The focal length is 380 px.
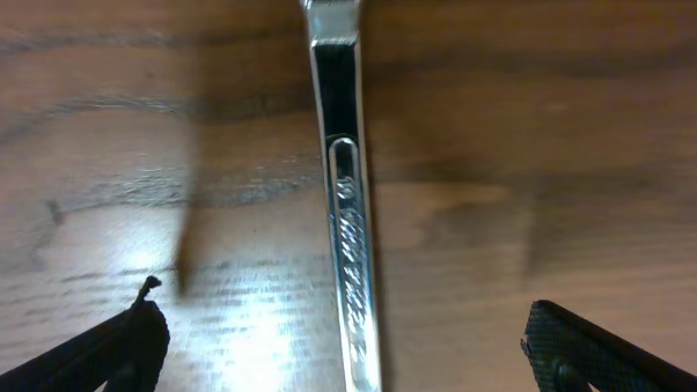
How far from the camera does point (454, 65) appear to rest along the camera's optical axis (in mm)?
86

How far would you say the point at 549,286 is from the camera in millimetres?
110

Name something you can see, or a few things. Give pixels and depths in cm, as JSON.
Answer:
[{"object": "wrench", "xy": [345, 197], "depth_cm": 9.1}]

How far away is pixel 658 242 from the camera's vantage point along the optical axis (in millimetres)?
107

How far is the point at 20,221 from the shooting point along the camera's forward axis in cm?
9.3

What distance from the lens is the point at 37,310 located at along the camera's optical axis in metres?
0.102

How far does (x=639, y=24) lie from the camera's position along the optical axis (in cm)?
8.6

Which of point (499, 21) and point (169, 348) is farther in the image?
point (169, 348)

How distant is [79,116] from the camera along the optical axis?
85mm

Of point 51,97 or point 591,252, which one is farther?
point 591,252

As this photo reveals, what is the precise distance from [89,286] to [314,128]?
0.075m

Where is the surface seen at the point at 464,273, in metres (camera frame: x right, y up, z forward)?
(0.033, -0.022, 0.106)

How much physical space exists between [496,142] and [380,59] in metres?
0.035

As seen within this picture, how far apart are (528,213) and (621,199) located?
0.025 m

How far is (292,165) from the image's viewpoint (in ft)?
0.302

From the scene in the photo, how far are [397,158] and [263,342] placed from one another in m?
0.067

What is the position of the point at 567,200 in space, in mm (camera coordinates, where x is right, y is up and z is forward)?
(58, -1, 100)

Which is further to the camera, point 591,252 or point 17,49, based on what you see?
point 591,252
